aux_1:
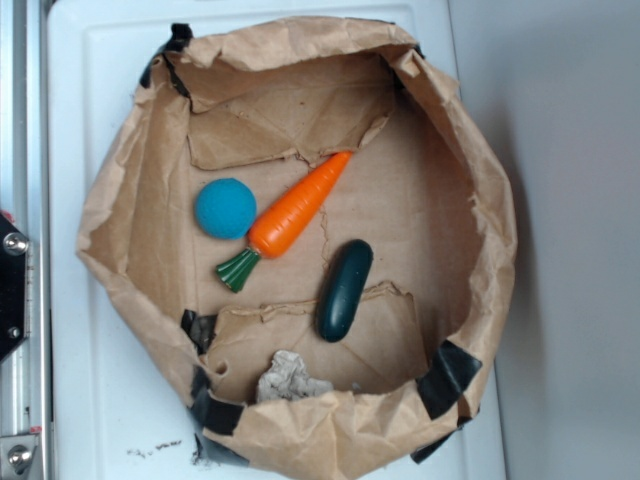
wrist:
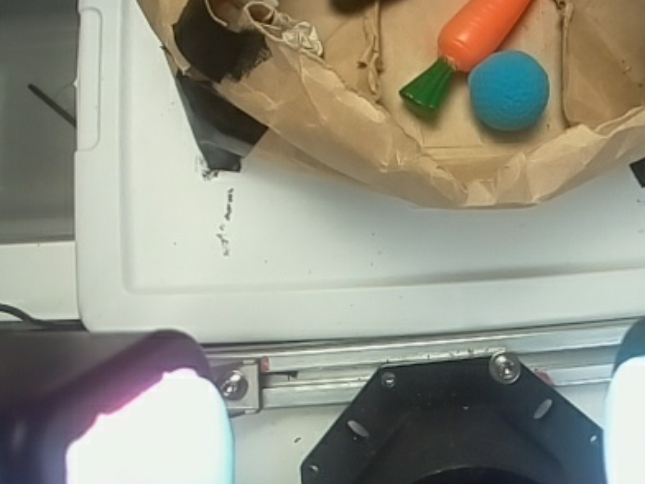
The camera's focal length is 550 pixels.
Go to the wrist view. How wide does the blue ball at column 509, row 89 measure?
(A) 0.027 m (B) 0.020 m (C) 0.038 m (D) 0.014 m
C

